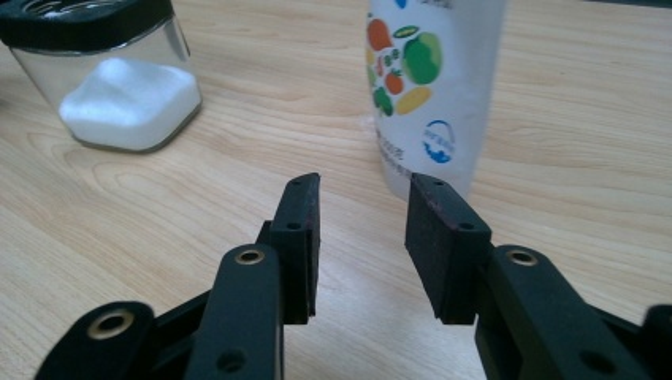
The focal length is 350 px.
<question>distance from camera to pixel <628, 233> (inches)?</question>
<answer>6.4in</answer>
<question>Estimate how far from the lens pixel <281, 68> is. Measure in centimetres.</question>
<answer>30.1cm</answer>
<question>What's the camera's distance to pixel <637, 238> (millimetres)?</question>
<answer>161mm</answer>
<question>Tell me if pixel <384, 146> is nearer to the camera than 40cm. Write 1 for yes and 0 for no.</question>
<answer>1</answer>
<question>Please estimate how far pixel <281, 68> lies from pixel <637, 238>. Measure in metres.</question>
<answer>0.268m</answer>
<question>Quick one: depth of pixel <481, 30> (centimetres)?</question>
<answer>12.4cm</answer>
